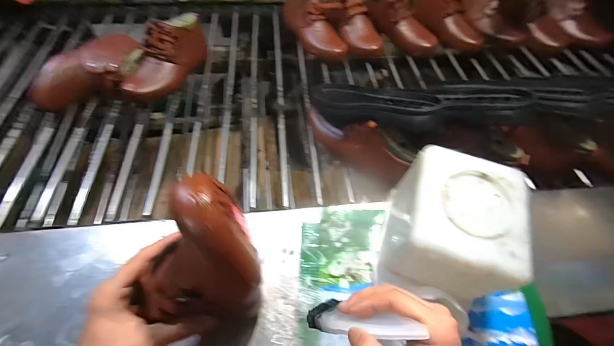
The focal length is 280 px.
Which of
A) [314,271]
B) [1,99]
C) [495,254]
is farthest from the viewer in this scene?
[1,99]

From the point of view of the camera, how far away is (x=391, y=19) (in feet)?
2.693

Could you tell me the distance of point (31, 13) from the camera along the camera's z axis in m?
0.875

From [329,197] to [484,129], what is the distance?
309 mm

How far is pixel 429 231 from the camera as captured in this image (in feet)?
1.022

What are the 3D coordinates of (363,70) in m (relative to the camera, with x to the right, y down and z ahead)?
(0.164, -0.296, 0.803)

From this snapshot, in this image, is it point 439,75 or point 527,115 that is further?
point 439,75

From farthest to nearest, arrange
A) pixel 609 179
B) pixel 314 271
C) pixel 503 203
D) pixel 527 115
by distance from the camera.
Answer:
pixel 609 179 → pixel 527 115 → pixel 314 271 → pixel 503 203

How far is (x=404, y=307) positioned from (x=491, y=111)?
0.399 m

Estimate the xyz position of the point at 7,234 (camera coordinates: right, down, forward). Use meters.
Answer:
(-0.507, 0.105, 0.472)

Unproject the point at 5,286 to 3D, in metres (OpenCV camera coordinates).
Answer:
(-0.468, 0.176, 0.433)

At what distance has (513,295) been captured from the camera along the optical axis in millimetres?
431

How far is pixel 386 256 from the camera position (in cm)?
41.5

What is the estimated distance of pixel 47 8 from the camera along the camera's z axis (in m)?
0.895

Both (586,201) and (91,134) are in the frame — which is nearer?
(91,134)

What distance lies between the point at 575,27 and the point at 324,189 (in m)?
1.070

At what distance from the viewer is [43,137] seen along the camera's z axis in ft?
2.019

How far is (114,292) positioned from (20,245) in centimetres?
34.6

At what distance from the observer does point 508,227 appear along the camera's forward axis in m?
0.317

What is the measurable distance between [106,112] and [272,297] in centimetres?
61.7

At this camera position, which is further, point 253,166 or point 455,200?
point 253,166

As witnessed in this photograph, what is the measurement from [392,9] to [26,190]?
0.998 metres

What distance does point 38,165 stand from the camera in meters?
0.597
